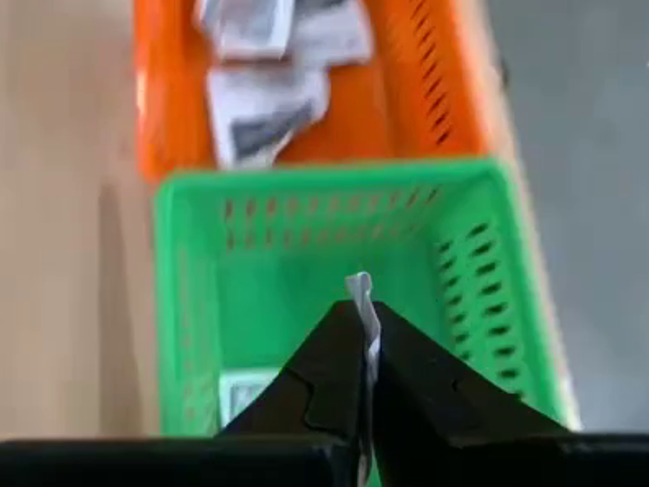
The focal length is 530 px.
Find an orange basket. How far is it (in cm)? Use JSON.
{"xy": [405, 113], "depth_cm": 22.2}
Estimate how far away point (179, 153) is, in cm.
19.2
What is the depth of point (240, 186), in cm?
15.9
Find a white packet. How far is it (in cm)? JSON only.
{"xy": [269, 100], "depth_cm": 22.7}
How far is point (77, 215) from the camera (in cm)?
20.9
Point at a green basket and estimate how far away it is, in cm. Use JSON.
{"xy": [266, 235], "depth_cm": 19.3}
